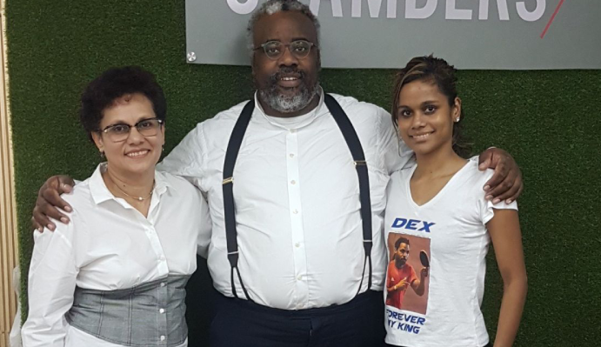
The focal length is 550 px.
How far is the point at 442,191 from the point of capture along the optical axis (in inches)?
56.1

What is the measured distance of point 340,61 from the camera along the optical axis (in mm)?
1962

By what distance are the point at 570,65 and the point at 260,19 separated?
45.1 inches

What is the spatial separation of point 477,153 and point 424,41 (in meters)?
0.46

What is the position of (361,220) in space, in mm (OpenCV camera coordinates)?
(177, 136, 1608)

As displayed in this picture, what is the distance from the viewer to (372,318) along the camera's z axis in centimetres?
163

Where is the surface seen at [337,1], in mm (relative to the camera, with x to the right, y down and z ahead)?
(127, -597, 1920)

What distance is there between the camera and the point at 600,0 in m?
2.00

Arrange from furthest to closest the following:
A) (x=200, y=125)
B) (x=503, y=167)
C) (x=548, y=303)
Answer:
(x=548, y=303) → (x=200, y=125) → (x=503, y=167)

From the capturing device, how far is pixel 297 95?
5.48 ft

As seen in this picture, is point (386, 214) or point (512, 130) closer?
point (386, 214)

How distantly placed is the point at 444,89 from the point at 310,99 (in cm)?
42

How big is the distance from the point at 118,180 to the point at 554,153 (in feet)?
5.13

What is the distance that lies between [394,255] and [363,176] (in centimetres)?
25

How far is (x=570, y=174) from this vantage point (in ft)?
6.84

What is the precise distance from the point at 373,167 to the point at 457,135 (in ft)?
0.84

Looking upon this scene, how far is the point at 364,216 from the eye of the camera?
1.60m

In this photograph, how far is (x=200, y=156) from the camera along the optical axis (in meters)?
1.70

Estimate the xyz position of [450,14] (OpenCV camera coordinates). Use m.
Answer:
(0.53, -0.56, 1.95)

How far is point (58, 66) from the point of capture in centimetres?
191

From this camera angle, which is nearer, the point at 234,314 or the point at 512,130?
the point at 234,314

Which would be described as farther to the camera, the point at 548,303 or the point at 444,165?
the point at 548,303

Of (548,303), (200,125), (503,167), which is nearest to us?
(503,167)
